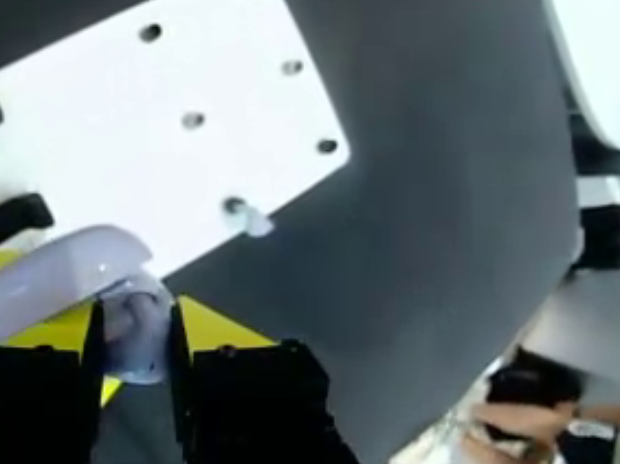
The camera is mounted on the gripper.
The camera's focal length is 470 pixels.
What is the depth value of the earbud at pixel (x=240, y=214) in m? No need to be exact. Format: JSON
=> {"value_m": 0.29}
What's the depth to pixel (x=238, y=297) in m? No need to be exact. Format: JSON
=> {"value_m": 0.32}
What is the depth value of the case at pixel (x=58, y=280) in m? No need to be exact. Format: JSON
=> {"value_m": 0.08}
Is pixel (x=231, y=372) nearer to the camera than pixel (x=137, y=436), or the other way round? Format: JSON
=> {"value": "pixel (x=231, y=372)"}
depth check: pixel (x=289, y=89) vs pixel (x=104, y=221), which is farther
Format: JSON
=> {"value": "pixel (x=289, y=89)"}
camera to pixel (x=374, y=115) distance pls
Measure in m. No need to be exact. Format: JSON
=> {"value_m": 0.35}
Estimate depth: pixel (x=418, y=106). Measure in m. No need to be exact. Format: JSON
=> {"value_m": 0.38}
